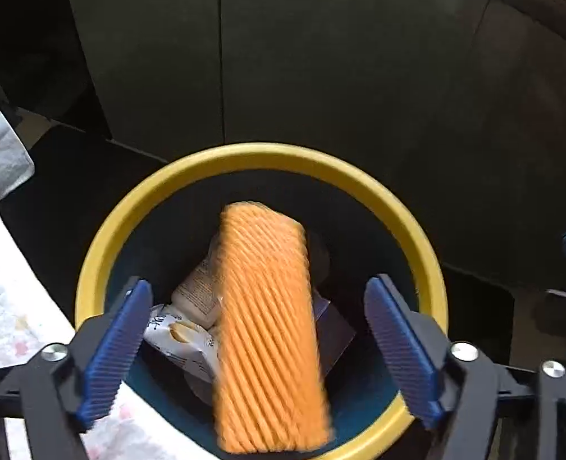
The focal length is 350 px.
How far away does the yellow-rimmed dark bin at pixel column 257, row 153 sit from the point where this was shot in centimeters? Leave out the unit. 24.9
Estimate depth: the orange ribbed packet at pixel column 268, row 330. (Unit: centimeters) Leave out the unit. 16.7
Report the depth value at the point at column 458, row 2. (Unit: centimeters) Leave out the unit. 34.5
Going by depth from the camera, is the point at column 358, row 297 the nearer one relative to the point at column 363, row 417? (yes/no) No
Quick one: depth of the point at column 120, row 372 in centimeters? Leave out the unit. 8.4
Estimate depth: the point at column 142, row 372. (Unit: centimeters) Leave out the unit. 21.3
Can you estimate how far the yellow-rimmed dark bin at pixel column 257, row 153 is from the point at column 142, row 372 in centimeters? Leave out the unit. 17.9
